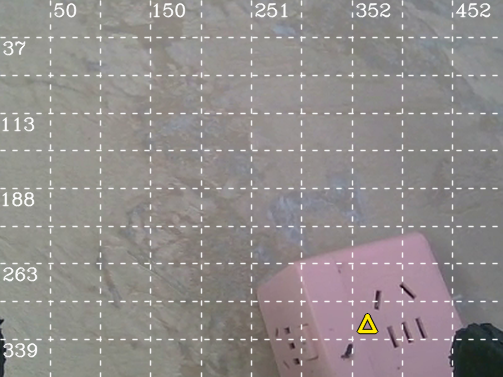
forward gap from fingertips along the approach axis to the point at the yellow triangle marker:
6.8 cm.
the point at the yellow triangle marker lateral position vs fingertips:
Right: 5.1 cm.
